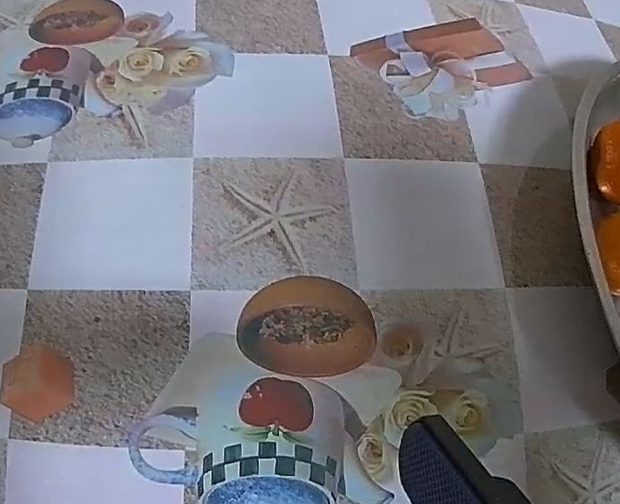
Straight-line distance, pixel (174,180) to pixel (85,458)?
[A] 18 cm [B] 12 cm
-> [B] 12 cm
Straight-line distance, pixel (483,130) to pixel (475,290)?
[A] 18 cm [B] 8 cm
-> [B] 8 cm
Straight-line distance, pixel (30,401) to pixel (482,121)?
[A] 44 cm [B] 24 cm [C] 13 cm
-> [B] 24 cm
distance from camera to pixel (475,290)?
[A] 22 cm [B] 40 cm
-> [A] 22 cm
